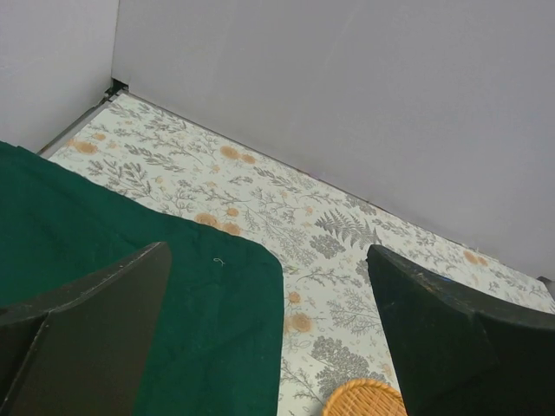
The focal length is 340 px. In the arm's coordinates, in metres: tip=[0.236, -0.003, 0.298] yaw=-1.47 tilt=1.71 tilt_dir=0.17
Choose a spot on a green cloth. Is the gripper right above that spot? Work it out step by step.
Green cloth: at (204, 295)
Going straight down, the gripper lands at: (158, 407)
Error right in the image ≈ 0.019 m
Error up in the image ≈ 0.111 m
Image right, in the arm's axes = (cos(yaw), sin(yaw)) = (cos(-1.47), sin(-1.47)) = (0.101, -0.995)
Image up, in the arm's axes = (-sin(yaw), cos(yaw)) = (0.995, 0.101)
Move = error right · image right + error up · image up = 0.019 · (0.101, -0.995) + 0.111 · (0.995, 0.101) = (0.112, -0.008) m
Target = tip + move = (0.236, -0.003) + (0.112, -0.008) = (0.348, -0.011) m
Distance to move = √(0.112² + (-0.008)²) = 0.112 m
Lined up (within 0.02 m)? 0.112 ≥ 0.02, so no
